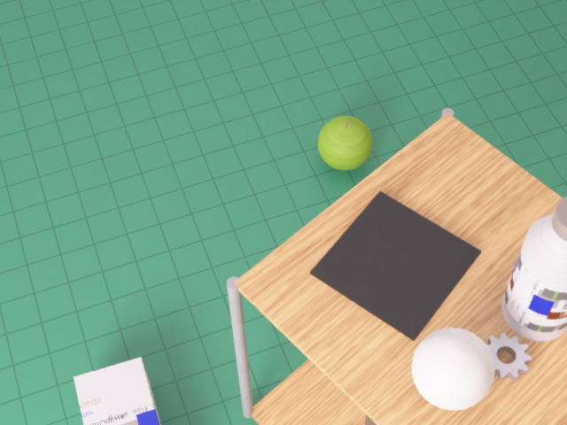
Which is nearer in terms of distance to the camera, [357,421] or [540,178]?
[357,421]

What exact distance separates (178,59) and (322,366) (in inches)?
25.15

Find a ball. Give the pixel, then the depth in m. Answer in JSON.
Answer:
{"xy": [453, 368], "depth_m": 0.625}

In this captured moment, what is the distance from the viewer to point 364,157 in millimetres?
1086

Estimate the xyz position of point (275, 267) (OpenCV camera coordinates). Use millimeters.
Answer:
(-6, 43, 733)

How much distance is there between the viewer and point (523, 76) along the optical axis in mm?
1195

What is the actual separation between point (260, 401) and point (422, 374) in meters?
0.343

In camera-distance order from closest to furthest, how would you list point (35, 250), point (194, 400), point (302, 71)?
point (194, 400) → point (35, 250) → point (302, 71)

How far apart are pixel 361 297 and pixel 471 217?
120mm

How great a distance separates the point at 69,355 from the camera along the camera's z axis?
0.986 metres

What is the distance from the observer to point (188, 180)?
43.74 inches

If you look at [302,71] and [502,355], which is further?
[302,71]

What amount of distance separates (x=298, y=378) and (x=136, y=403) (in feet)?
0.561

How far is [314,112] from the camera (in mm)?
1166

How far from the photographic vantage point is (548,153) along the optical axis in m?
1.126

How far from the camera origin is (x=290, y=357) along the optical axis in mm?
982

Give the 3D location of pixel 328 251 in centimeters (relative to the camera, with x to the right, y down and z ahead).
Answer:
(3.5, 3.1, 73.6)

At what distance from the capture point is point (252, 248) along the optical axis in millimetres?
1057

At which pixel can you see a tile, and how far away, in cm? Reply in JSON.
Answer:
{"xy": [396, 265], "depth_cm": 72.9}
